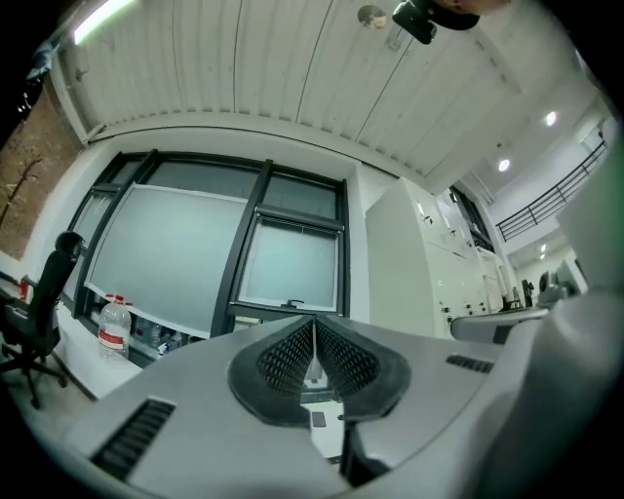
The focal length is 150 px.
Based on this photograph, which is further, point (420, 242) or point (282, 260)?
point (282, 260)

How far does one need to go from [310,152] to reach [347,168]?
447 mm

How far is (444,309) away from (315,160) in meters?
1.652

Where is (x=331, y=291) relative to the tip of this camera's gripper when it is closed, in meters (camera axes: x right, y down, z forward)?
(0.150, 0.324, 1.086)

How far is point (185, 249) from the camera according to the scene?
3.191 feet

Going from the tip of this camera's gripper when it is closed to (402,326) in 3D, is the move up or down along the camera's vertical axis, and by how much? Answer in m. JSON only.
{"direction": "down", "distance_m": 0.312}

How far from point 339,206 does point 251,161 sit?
1.134 metres

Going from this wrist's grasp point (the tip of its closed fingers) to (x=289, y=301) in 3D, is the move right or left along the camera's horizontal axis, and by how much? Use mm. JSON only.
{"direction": "left", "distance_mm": 178}

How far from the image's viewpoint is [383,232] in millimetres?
850

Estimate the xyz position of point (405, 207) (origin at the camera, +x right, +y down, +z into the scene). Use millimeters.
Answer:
(500, -214, 703)

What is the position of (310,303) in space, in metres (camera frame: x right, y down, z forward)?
(-0.012, 0.446, 1.112)

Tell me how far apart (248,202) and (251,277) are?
0.632 meters

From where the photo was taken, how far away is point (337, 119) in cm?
128.8

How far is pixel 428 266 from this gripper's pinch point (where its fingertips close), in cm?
62.2

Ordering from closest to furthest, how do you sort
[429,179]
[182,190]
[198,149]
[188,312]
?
[188,312] → [182,190] → [198,149] → [429,179]

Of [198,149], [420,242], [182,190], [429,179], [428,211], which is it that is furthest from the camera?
[429,179]

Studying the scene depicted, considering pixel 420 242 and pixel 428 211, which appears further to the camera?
pixel 428 211

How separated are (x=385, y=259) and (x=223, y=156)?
1.916 meters

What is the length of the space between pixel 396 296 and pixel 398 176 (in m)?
1.662

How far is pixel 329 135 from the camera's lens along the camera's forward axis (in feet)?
4.687

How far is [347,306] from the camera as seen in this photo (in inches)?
41.97

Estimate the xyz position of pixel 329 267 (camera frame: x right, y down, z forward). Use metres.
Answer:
(0.149, 0.182, 1.279)

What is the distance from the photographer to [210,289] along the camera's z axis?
3.043ft

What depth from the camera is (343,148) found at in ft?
4.758

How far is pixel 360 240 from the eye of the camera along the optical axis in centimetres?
112.7

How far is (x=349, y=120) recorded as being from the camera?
128.3 centimetres
